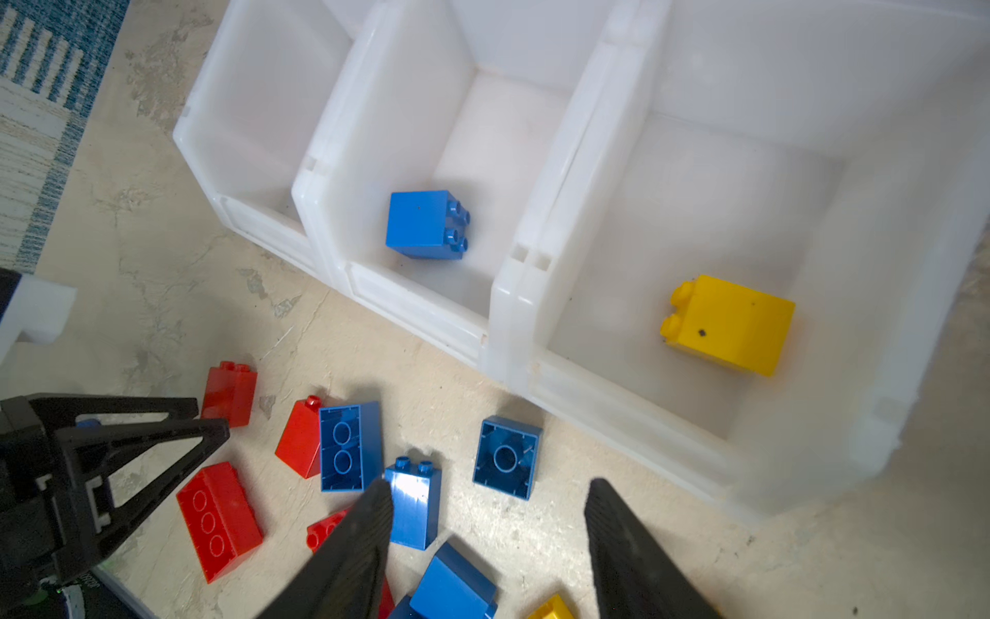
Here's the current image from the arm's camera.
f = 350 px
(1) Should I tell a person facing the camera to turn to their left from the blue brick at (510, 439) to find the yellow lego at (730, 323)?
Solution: yes
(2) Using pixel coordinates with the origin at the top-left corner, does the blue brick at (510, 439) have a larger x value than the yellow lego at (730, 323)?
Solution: no
